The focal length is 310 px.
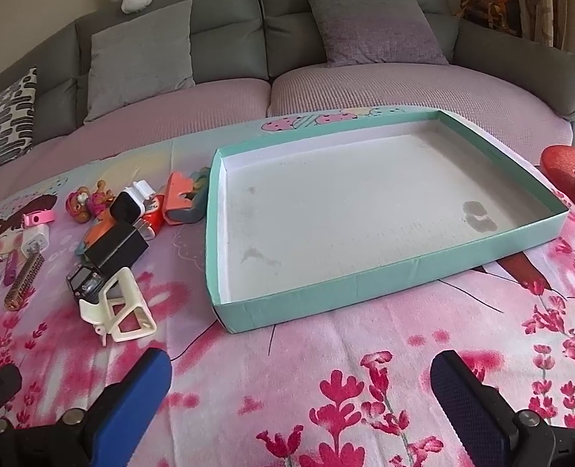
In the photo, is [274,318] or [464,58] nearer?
[274,318]

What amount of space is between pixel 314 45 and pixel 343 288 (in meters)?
0.986

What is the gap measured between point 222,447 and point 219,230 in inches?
6.98

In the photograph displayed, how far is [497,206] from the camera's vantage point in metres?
0.241

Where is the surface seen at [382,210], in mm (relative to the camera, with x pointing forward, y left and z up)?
(259, -81, 20)

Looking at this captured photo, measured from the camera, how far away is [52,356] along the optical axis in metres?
0.185

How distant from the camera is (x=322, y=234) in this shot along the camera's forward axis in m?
0.250

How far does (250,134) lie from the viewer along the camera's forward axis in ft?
1.474

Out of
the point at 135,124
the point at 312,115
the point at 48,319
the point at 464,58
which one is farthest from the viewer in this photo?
the point at 464,58

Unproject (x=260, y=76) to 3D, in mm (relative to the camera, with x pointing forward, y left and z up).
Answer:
(998, 99, 554)

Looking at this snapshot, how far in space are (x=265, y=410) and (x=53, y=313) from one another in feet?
0.732

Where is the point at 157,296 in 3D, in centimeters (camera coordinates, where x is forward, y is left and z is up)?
(22.5, 10.2, -4.8)

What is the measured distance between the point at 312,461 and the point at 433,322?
0.109 metres

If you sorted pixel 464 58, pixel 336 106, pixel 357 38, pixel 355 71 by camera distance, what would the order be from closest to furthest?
pixel 336 106
pixel 355 71
pixel 357 38
pixel 464 58

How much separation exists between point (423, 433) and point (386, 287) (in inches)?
3.63

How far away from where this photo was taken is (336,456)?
0.119m

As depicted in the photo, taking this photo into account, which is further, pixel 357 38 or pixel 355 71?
pixel 357 38

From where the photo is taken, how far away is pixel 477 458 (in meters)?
0.058

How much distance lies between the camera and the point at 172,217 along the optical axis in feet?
0.955

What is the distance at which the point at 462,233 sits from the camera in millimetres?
223

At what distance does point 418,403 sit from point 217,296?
0.136 metres

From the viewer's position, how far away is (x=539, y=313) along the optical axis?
0.155 meters

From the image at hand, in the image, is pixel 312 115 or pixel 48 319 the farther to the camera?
pixel 312 115
